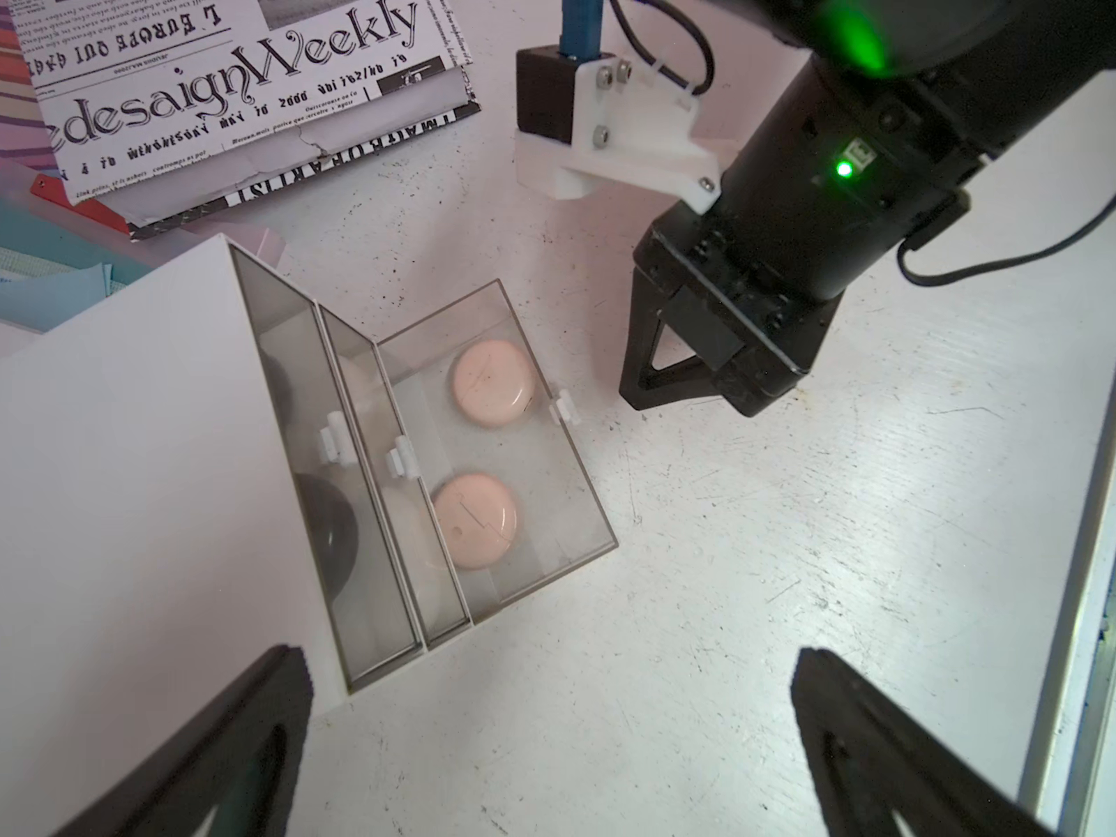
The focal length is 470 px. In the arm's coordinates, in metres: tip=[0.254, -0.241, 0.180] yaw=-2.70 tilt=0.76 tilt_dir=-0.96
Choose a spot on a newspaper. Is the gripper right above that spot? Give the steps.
Newspaper: pixel (240, 108)
Going straight down, the gripper lands at: (620, 596)
Gap right in the image ≈ -0.221 m
Gap up in the image ≈ 0.272 m
Image right, in the arm's axes = (cos(yaw), sin(yaw)) = (cos(-2.70), sin(-2.70)) = (-0.904, -0.427)
Image up, in the arm's axes = (-sin(yaw), cos(yaw)) = (0.427, -0.904)
Move = gap right × image right + gap up × image up = -0.221 × (-0.904, -0.427) + 0.272 × (0.427, -0.904) = (0.316, -0.152) m
New position = tip + move = (0.254, -0.241) + (0.316, -0.152) = (0.570, -0.393) m
Distance to move = √(0.316² + (-0.152)²) = 0.351 m
Lined up (within 0.02 m)? 0.351 ≥ 0.02, so no
